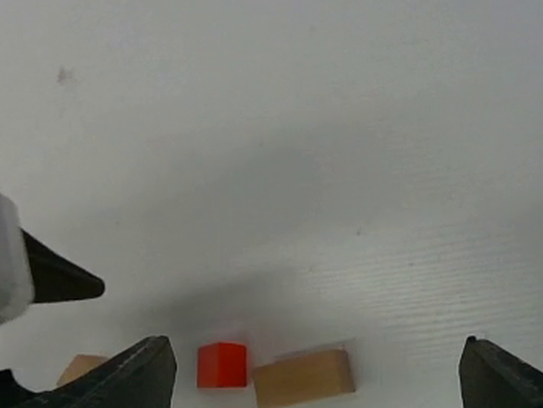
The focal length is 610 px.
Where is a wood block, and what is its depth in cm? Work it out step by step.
Pixel: (316, 376)
Endpoints: (255, 388), (350, 368)
Span in the image = √((350 − 255)² + (388 − 368)²) = 97 px
Physical span ≈ 5.3 cm
Distance from the camera = focal length × physical span / span in the image = 610 × 5.3 / 97 = 33.3 cm
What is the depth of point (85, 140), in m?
0.44
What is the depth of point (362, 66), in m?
0.38
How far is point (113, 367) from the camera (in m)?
0.12
